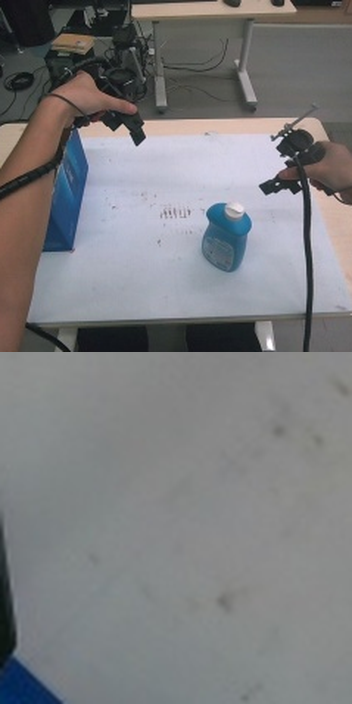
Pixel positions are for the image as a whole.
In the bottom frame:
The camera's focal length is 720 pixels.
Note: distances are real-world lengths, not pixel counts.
The straight-line distance between the point at (343,619) and the point at (14,433) is 16 cm.
The straight-line distance between the point at (210,476) and the point at (101,546) is 5 cm.
The straight-line distance between the point at (264,572) and the point at (237,526) is 2 cm.
The depth of the point at (210,476) is 30 cm.
The image puts the point at (101,546) at a depth of 31 cm.
The scene depth at the point at (14,433) is 31 cm.
By my estimate, the point at (114,612) is 31 cm from the camera.
